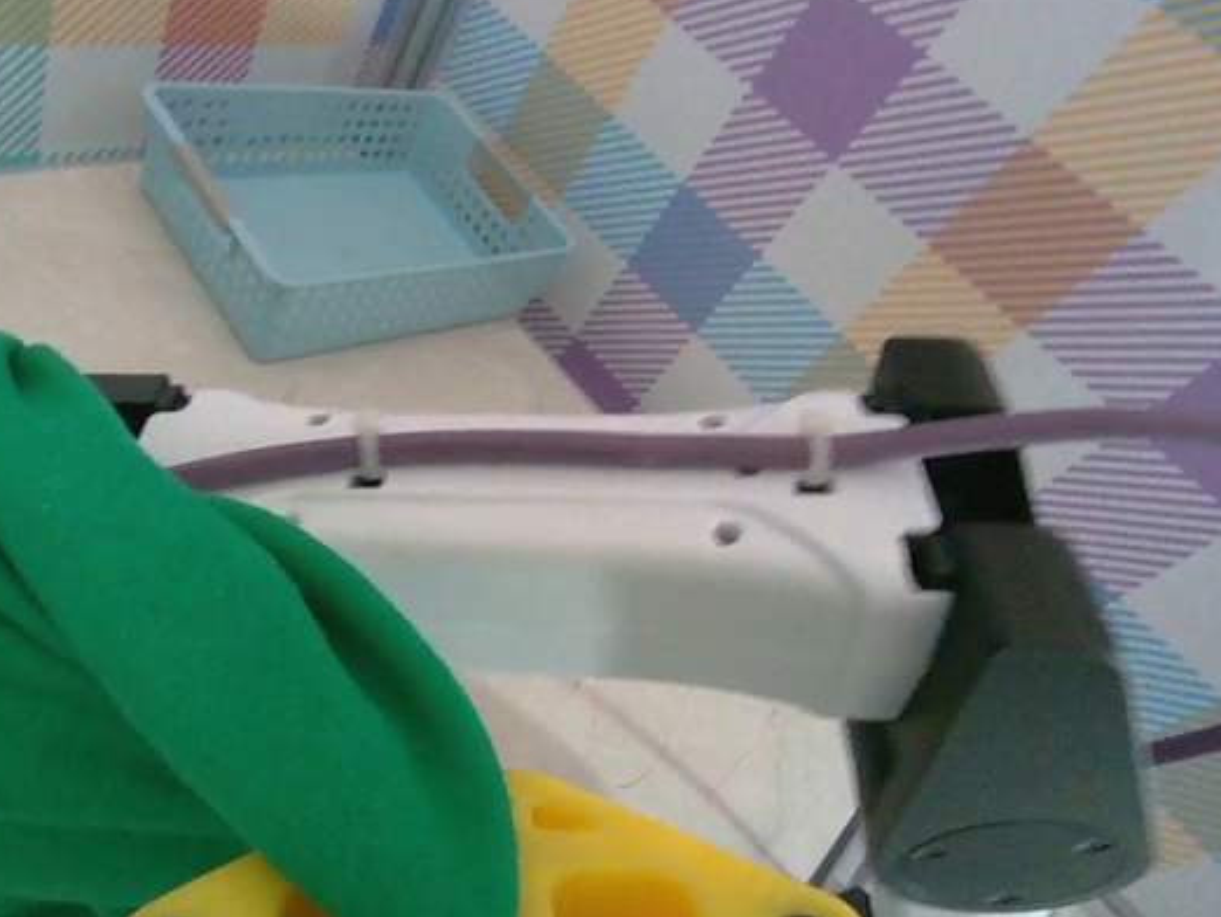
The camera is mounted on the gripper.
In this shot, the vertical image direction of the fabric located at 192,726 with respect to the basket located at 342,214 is down.
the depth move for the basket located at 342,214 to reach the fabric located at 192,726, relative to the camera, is closer
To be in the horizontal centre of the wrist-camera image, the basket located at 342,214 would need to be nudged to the right.
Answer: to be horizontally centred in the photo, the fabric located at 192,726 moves right.
